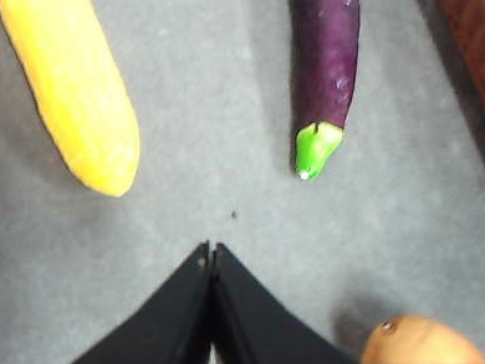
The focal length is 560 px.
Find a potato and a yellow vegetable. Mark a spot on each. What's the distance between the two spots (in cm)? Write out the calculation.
Potato: at (422, 344), depth ~ 25.4 cm
Yellow vegetable: at (62, 59), depth ~ 25.6 cm
Offset across the image ~ 20.6 cm
Depth offset = 25.6 - 25.4 = 0.2 cm
Distance = sqrt(offset across the image**2 + depth offset**2) = sqrt(20.6**2 + 0.2**2) = 20.6 cm
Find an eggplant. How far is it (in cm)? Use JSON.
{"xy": [323, 51], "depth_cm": 33.3}
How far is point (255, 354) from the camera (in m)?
0.082
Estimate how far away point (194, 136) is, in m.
0.309
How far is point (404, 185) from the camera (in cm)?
35.6
